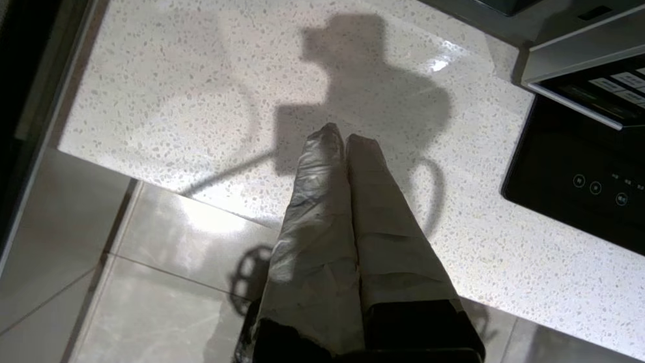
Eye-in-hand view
What's the depth of the spot at <256, 4> in this frame? Measure in inches. Answer: I'd say 14.0 inches.
How far does the spot at <644, 330> lie from the point of view of this shot? Measure in inches. Answer: The depth is 17.3 inches.
Find the distance between the spot at <222, 264> and the camera. Measure in inches. Answer: Roughly 52.0 inches.
Tell me how far it is between the spot at <222, 264> and the spot at <432, 118>. Measure in inches. Answer: About 41.9 inches apart.
What's the distance to the spot at <537, 173> from the camera position? Measure in inches. Answer: That's 15.9 inches.
Is the spot at <242, 81> farther from the camera than the spot at <642, 198>, or is it the other way around? Answer: The spot at <642, 198> is further away.
How far does the spot at <432, 118> lie from the point of view of this shot? Measure in inches. Answer: About 15.3 inches.
How far apart are the spot at <537, 173> and the spot at <642, 198> in real space, point to point? Measure in inches. Answer: Around 4.4 inches, point to point.
